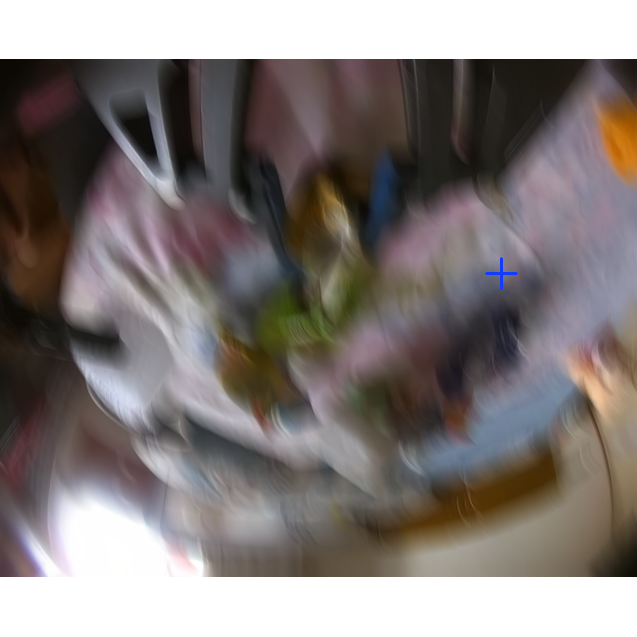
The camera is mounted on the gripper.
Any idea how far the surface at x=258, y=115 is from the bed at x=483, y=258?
About 17.4 centimeters.
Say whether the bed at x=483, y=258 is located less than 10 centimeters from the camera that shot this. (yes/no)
No.
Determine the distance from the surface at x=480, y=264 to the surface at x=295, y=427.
About 31.6 centimeters.
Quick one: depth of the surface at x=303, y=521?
About 120.1 centimeters.
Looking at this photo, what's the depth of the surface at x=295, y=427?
About 33.4 centimeters.
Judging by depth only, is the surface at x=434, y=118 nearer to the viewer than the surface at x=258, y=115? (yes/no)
Yes.
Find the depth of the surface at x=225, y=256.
About 14.5 centimeters.
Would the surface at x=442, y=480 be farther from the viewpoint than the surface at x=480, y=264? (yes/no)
Yes.
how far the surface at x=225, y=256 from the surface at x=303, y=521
About 176.2 centimeters.
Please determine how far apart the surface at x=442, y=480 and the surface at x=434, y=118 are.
About 214.7 centimeters.
